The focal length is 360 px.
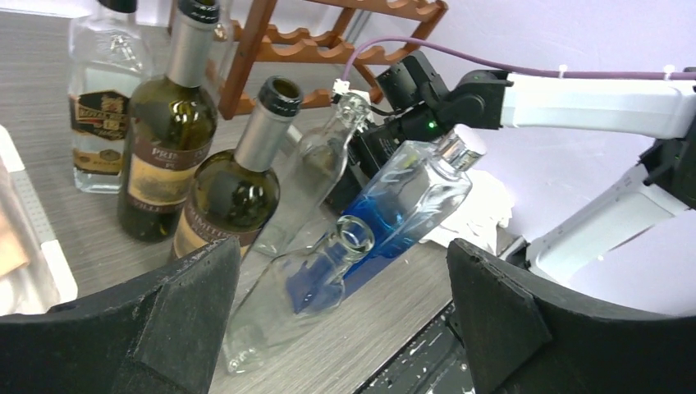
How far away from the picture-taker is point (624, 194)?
1.396 ft

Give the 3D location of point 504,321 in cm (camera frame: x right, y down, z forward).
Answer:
(4.1, 3.2, 9.3)

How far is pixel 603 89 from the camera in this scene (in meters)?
0.377

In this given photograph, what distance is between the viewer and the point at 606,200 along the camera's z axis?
1.466 feet

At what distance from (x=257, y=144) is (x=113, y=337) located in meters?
0.191

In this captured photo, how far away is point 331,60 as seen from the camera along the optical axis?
0.645 metres

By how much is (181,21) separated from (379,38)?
0.544 metres

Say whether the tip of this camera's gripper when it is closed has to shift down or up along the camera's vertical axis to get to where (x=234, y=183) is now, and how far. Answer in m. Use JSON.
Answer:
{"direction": "up", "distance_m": 0.030}

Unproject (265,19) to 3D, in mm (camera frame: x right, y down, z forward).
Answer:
(-112, -246, 481)

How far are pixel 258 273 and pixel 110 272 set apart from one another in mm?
166

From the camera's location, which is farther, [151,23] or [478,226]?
[478,226]

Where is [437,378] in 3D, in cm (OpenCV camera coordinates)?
(12.9, 25.8, 50.6)

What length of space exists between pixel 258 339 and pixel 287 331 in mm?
41

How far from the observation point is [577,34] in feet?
2.294

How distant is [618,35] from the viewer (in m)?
0.660

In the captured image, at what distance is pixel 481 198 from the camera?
82.7 cm

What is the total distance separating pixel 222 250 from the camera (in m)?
0.129

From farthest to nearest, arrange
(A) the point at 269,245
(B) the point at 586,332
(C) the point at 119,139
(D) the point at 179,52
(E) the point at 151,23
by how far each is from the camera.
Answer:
(E) the point at 151,23, (A) the point at 269,245, (C) the point at 119,139, (D) the point at 179,52, (B) the point at 586,332

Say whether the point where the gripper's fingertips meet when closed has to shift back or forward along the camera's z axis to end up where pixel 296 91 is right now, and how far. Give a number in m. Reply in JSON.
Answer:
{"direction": "forward", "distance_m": 0.085}

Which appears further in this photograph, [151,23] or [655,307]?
[655,307]

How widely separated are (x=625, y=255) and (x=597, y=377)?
86.5 cm

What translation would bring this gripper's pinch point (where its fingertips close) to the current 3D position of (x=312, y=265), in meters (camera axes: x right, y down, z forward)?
(-0.023, 0.029, 0.102)

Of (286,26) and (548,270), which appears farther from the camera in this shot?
(286,26)

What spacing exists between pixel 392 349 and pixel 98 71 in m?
0.469

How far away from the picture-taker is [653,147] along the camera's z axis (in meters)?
0.421

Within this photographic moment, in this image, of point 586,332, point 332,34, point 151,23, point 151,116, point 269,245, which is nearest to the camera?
point 586,332

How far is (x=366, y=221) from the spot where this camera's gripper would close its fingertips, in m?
0.193
